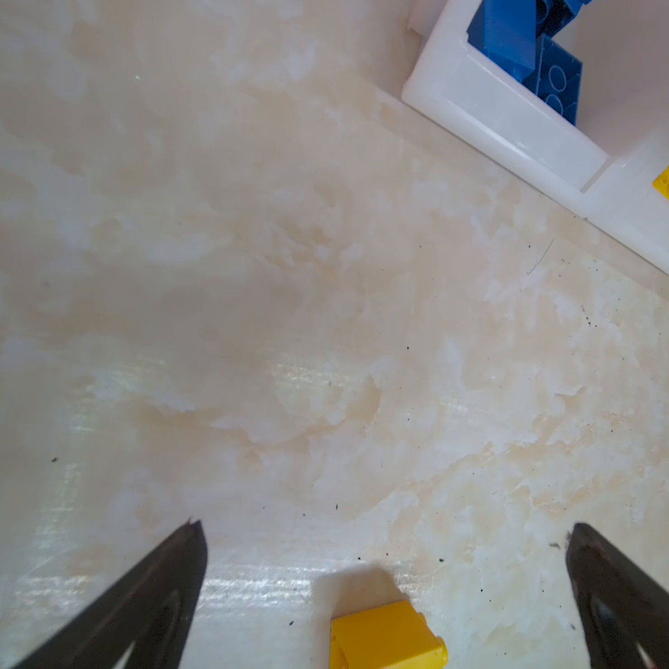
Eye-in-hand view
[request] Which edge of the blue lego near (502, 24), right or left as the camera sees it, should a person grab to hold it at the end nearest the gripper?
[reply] left
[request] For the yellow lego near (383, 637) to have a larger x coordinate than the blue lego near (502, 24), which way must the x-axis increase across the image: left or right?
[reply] left
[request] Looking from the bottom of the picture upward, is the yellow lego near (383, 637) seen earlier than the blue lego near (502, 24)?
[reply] yes
